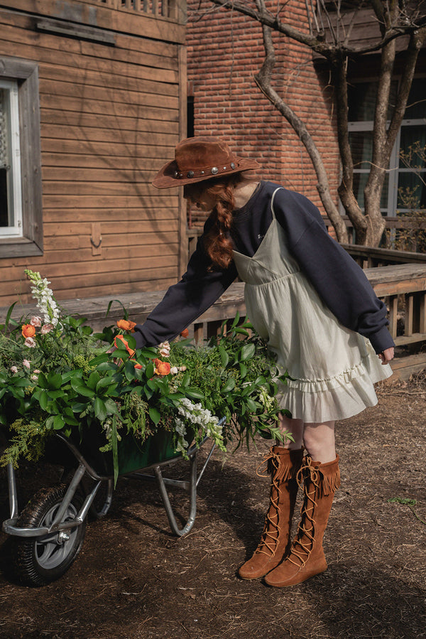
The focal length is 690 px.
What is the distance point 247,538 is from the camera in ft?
10.6

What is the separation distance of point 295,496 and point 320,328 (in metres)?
0.78

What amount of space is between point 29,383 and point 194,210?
35.6 ft

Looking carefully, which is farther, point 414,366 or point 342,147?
point 342,147

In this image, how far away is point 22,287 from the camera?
681cm

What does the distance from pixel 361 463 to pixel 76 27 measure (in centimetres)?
520

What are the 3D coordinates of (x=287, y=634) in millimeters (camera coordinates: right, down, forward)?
(266, 1128, 2475)

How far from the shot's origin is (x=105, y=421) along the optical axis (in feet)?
7.48

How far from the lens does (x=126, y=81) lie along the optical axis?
756 cm

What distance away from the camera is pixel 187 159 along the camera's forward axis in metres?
2.48

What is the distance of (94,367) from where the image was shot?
234cm

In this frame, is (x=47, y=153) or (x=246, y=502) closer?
(x=246, y=502)

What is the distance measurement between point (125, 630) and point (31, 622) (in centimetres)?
34

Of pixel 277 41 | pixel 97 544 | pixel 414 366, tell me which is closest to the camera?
pixel 97 544

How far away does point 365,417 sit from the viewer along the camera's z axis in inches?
203

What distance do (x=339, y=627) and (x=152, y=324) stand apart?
4.39 ft

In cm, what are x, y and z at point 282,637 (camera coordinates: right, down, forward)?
(25, 113, 246)

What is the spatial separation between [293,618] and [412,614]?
0.45m

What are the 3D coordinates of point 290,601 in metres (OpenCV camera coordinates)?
(0.30, 1.10, 2.69)

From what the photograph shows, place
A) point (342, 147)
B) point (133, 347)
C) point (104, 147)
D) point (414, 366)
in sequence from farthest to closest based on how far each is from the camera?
point (342, 147)
point (104, 147)
point (414, 366)
point (133, 347)

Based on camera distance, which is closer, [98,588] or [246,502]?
[98,588]

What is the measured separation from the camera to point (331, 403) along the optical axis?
2629mm

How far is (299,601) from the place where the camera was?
269 cm
